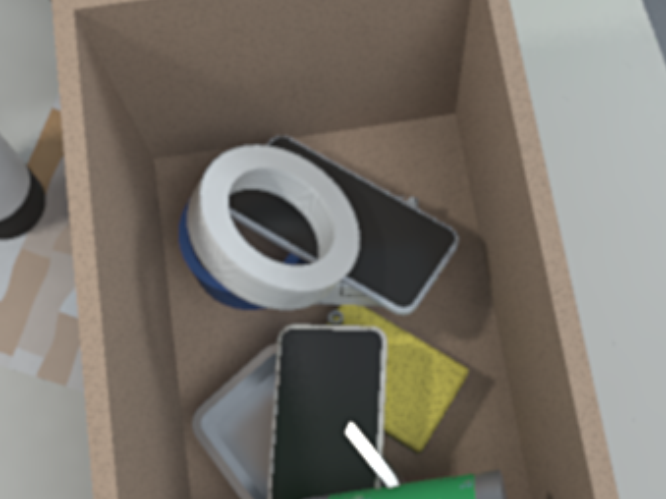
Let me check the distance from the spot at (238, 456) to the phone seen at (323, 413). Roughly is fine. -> 8 cm
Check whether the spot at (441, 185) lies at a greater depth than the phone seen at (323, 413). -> yes
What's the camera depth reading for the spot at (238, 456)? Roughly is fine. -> 73 cm
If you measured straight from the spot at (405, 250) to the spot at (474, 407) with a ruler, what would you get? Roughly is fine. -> 13 cm
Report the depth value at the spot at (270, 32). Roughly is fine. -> 67 cm
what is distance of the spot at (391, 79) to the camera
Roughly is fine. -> 76 cm
